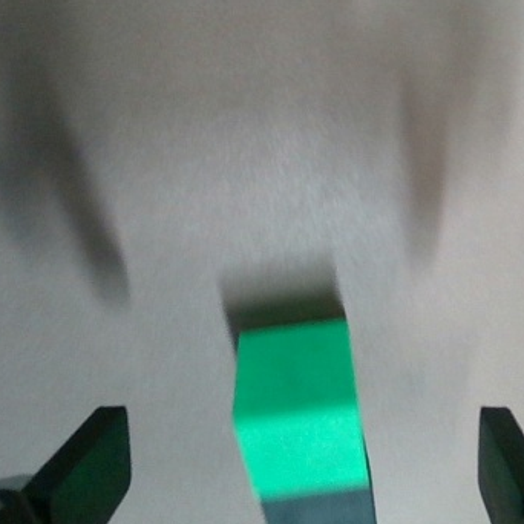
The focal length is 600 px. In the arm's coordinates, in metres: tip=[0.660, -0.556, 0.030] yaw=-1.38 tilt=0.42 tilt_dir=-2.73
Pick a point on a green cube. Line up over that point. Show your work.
Green cube: pixel (285, 304)
Where the gripper would land: (305, 435)
Offset right in the picture ≈ -0.003 m
Offset up in the picture ≈ 0.019 m
Picture right, in the arm's axes = (cos(yaw), sin(yaw)) = (cos(-1.38), sin(-1.38)) = (0.190, -0.982)
Picture up, in the arm's axes = (-sin(yaw), cos(yaw)) = (0.982, 0.190)
Move = offset right * picture right + offset up * picture up = -0.003 * (0.190, -0.982) + 0.019 * (0.982, 0.190) = (0.018, 0.007) m
New position = tip + move = (0.660, -0.556) + (0.018, 0.007) = (0.678, -0.549) m
Length of the move = sqrt(0.018^2 + 0.007^2) = 0.019 m
Lined up before the move (within 0.02 m)? 0.019 < 0.02, so yes
